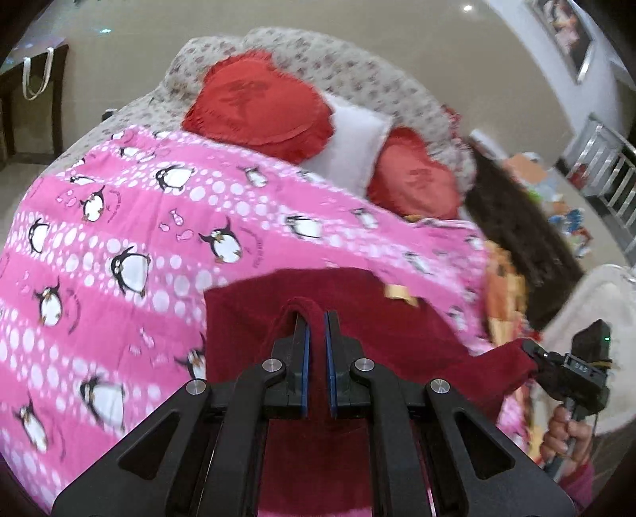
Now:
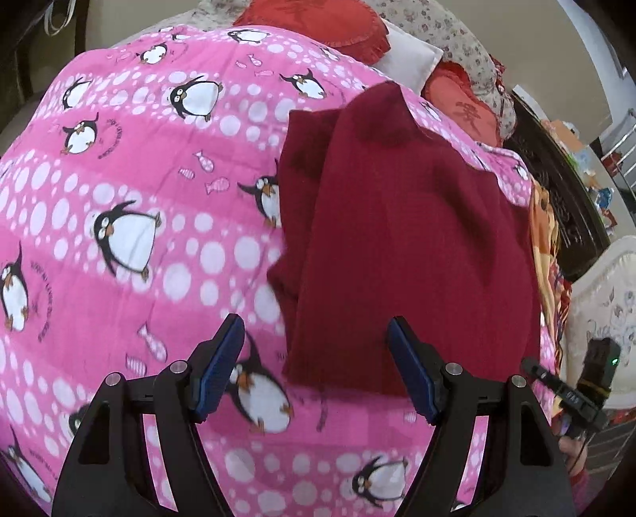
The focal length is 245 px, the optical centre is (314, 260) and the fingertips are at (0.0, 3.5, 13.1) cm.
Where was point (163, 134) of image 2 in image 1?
[111, 309]
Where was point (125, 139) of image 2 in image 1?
[83, 315]
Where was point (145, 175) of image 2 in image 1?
[106, 352]
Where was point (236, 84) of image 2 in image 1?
[160, 256]
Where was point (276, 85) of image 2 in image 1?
[195, 252]
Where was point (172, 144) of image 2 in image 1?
[120, 319]
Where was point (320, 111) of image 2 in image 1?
[231, 284]
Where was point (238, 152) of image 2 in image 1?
[171, 328]
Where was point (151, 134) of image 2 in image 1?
[103, 309]
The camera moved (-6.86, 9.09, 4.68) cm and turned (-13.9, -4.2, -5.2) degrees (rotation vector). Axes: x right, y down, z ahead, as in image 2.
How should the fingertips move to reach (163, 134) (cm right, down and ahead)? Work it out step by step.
In image 1: (111, 309)
Lens distortion: too large to triangulate
Depth ~ 15.5 cm
Right of the camera ~ -12.6 cm
Down from the camera ~ -10.5 cm
From the fingertips = (right, down, depth) - fingertips = (-12.6, -10.5, 15.5) - (0.0, 3.5, 13.1) = (-12.6, -14.0, 2.4) cm
Is that point where the fingertips would close? no
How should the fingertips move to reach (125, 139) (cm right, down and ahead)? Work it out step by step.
In image 1: (83, 315)
Lens distortion: too large to triangulate
Depth ~ 13.7 cm
Right of the camera ~ -15.5 cm
Down from the camera ~ -9.9 cm
From the fingertips = (right, down, depth) - fingertips = (-15.5, -9.9, 13.7) - (0.0, 3.5, 13.1) = (-15.5, -13.4, 0.6) cm
Is that point where the fingertips would close? no
